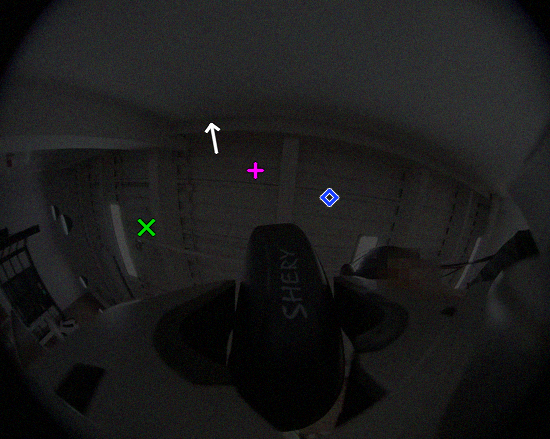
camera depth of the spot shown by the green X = 1.84m
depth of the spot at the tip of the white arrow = 1.05m
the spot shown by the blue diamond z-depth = 1.57m
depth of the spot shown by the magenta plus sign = 1.52m
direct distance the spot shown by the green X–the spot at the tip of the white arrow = 2.08m
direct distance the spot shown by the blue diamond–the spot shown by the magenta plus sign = 0.93m
